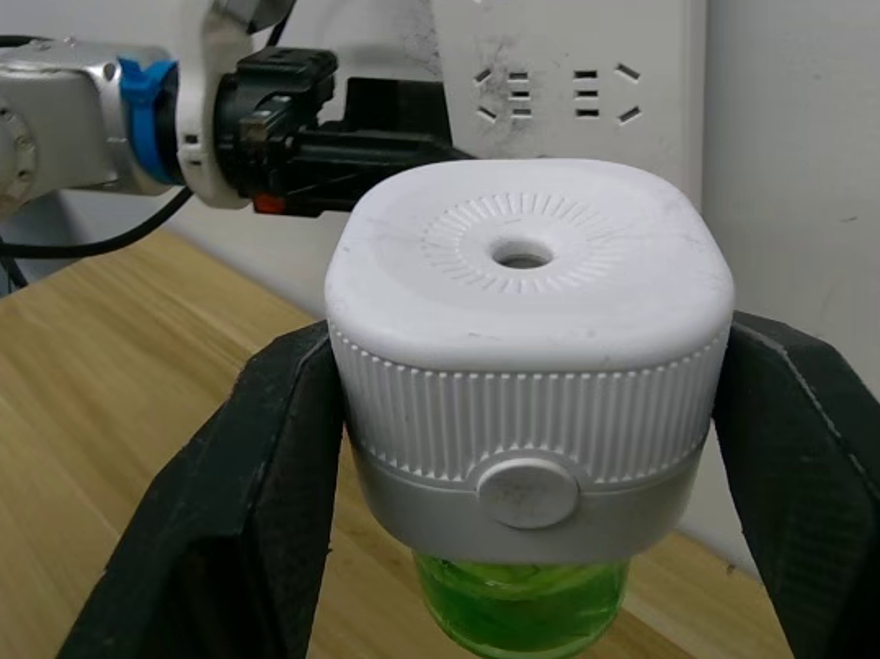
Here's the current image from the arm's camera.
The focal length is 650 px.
6 centimetres of clearance, enough for the small white cap? (Y/N)
Y
Give an estimate of the distance between the green liquid bottle at pixel 498,610 and the small white cap at pixel 528,312. No need to be exact. Say it as you would aloud.
five centimetres
Is the green liquid bottle farther from the camera than the small white cap, or is it the other way around?
the green liquid bottle
